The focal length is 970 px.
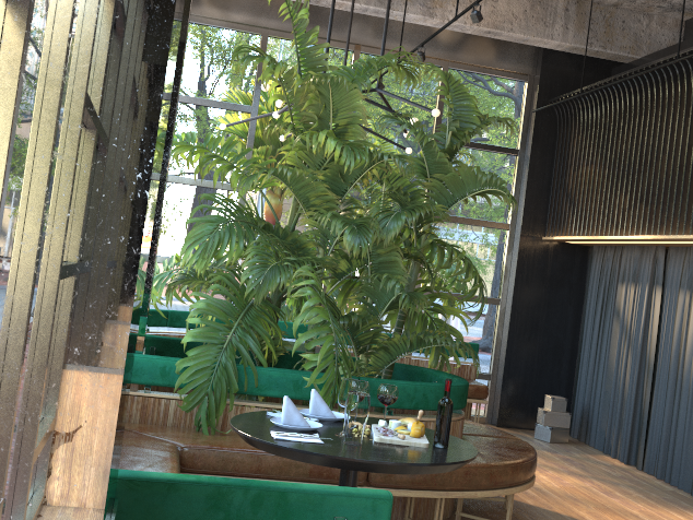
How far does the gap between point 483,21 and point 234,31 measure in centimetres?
253

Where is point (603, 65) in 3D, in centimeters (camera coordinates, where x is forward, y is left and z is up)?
(1038, -279, 212)

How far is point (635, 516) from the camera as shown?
6799 mm

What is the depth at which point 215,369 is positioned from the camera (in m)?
5.43

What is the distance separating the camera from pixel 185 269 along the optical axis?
6.99 m

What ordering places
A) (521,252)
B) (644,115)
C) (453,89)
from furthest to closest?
(521,252) → (644,115) → (453,89)

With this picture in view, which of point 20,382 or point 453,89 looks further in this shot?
point 453,89

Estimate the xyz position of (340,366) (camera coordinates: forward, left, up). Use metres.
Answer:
(5.79, 0.03, -0.63)

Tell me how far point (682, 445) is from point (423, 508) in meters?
3.12

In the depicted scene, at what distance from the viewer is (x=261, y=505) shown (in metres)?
2.76

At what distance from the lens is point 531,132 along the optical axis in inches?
405

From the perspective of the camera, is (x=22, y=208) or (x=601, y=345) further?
(x=601, y=345)

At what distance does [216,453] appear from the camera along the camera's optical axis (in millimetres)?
5087

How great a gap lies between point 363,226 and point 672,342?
3.63m

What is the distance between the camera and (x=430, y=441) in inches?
172

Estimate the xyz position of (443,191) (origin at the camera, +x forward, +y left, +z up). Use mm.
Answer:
(6490, -650, 460)

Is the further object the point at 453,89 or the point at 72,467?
the point at 453,89

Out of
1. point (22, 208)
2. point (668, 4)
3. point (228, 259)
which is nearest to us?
point (22, 208)

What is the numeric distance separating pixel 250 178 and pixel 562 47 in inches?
200

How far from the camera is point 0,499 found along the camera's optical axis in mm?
1643

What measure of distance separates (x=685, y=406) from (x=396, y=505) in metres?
3.41

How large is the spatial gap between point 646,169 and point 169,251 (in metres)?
4.67

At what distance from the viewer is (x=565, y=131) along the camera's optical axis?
1007 centimetres
